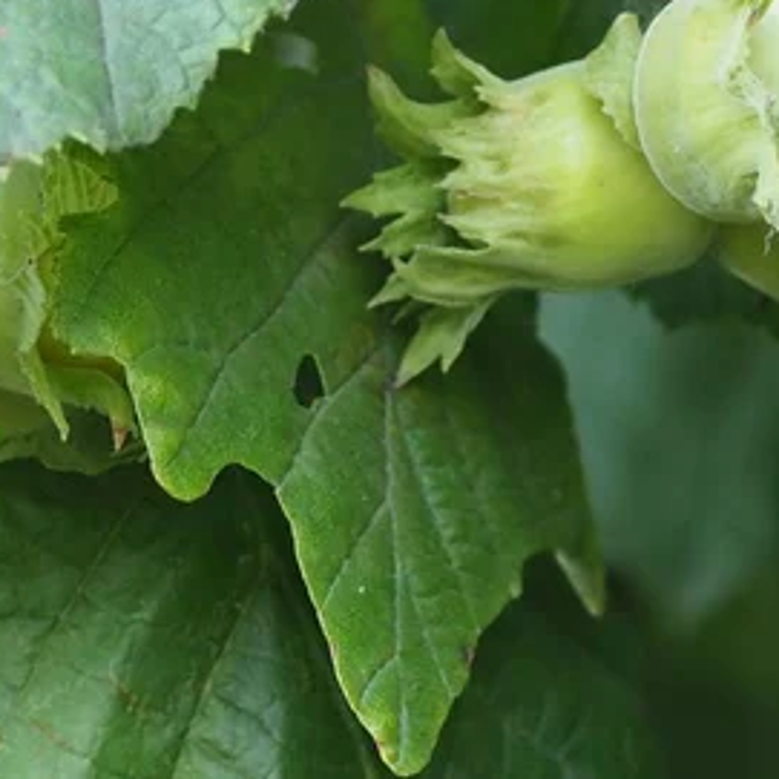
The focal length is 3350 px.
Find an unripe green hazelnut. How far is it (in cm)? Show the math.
Location: (518, 191)
Endpoints: (372, 248), (636, 142)
Apparent span = sqrt((636 - 372)**2 + (248 - 142)**2) = 284 px
True span ~ 2.3 cm
Distance = focal length * true span / apparent span = 3350 * 2.3 / 284 = 27.1 cm
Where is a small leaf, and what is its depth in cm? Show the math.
Location: (366, 444)
Endpoints: (171, 127), (464, 679)
Apparent span = sqrt((464 - 171)**2 + (679 - 127)**2) = 625 px
True span ~ 5.1 cm
Distance = focal length * true span / apparent span = 3350 * 5.1 / 625 = 27.3 cm
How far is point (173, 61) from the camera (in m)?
0.239
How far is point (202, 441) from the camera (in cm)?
26.2
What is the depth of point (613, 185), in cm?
26.5
